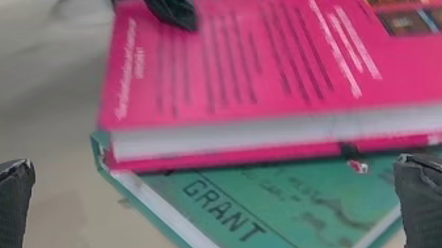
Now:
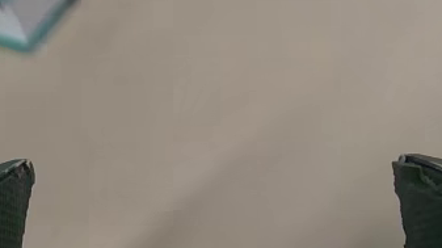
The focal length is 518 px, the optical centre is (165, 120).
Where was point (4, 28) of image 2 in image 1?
out of view
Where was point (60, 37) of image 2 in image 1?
out of view
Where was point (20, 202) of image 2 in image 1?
on the gripper
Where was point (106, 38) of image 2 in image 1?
out of view
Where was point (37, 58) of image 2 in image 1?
out of view
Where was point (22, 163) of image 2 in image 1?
on the gripper
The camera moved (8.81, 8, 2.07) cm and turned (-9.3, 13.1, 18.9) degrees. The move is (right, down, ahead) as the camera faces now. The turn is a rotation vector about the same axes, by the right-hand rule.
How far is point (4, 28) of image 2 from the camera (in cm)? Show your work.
Same point in image 1: out of view, so can't triangulate
Depth ≈ 24.0 cm
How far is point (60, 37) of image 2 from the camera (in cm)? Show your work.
Same point in image 1: out of view, so can't triangulate
Depth ≈ 25.5 cm
